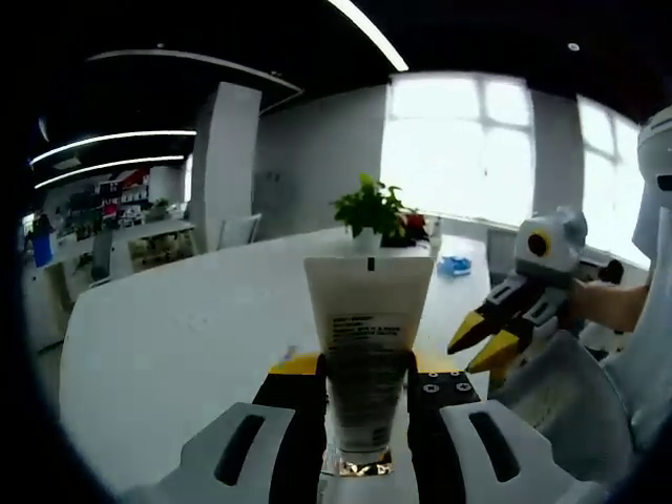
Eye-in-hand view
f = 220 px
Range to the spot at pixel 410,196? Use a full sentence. Relative to the camera, the spot at pixel 410,196 sits at a depth of 90.6 in.
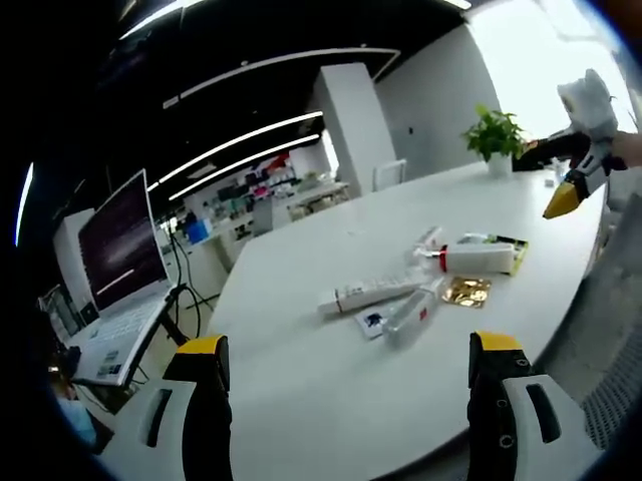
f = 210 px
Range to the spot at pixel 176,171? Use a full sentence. Relative to the camera, the spot at pixel 176,171 sits at a depth of 134.9 in.
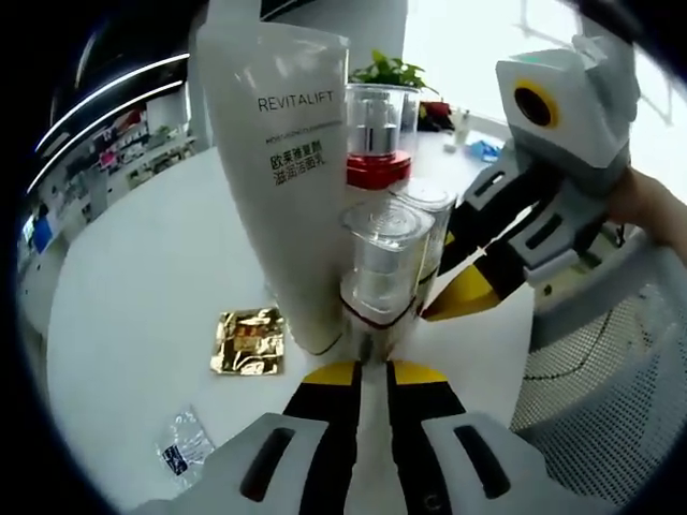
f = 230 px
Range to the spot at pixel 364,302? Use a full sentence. Relative to the camera, the spot at pixel 364,302 sits at a depth of 3.6 in.
